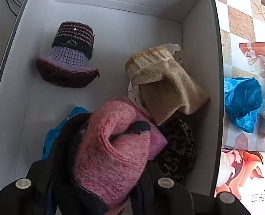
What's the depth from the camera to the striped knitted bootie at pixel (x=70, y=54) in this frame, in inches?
approx. 8.4 in
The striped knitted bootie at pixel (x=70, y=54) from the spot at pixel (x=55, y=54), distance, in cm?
approx. 1.6 cm
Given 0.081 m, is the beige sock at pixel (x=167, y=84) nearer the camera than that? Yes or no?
no
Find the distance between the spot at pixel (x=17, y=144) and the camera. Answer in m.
approx. 0.218 m
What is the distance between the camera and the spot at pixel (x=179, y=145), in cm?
approx. 21.4 cm
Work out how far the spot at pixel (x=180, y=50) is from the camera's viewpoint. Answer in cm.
approx. 24.6 cm
